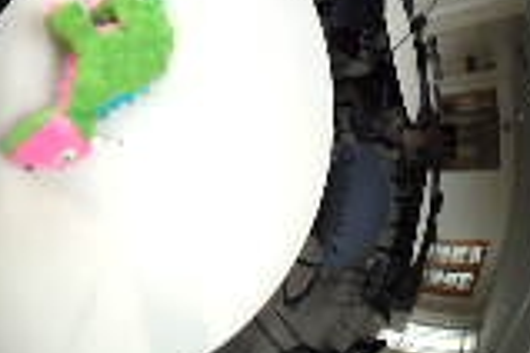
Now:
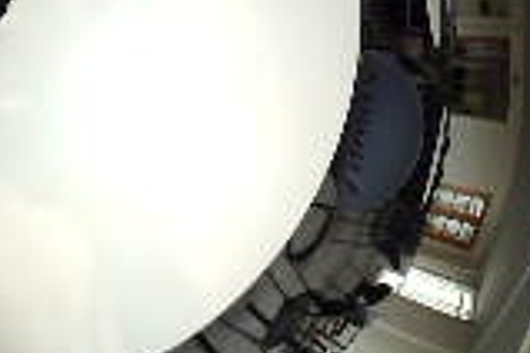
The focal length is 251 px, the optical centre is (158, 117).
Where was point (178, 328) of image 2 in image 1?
[211, 334]
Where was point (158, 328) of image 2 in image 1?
[201, 332]
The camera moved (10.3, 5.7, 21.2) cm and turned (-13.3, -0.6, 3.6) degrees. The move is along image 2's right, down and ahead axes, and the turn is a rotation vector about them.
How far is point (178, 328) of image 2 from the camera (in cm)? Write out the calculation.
In image 1: (211, 334)
Lens distortion: too large to triangulate
Estimated depth ≈ 23.6 cm
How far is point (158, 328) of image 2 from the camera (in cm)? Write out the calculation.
In image 1: (201, 332)
Lens distortion: too large to triangulate
Estimated depth ≈ 22.4 cm
